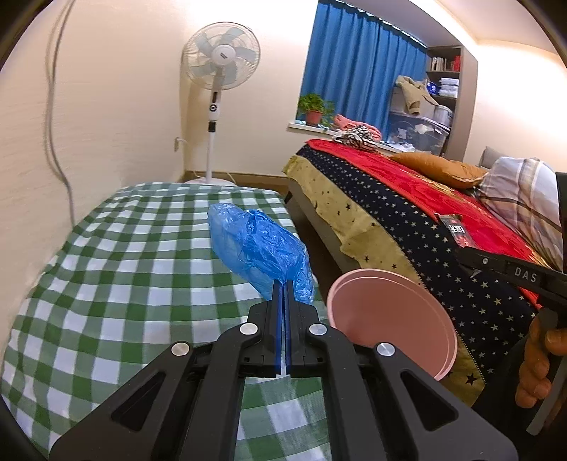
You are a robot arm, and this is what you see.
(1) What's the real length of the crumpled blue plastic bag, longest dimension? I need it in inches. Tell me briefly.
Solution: Probably 3.5 inches.
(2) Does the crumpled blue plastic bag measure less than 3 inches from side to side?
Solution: Yes.
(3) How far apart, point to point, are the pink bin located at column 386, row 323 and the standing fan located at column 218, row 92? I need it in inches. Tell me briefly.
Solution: It comes to 53.8 inches.
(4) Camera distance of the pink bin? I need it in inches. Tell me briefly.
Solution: Depth: 16.1 inches.
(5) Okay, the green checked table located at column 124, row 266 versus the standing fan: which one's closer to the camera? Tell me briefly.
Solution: The green checked table is in front.
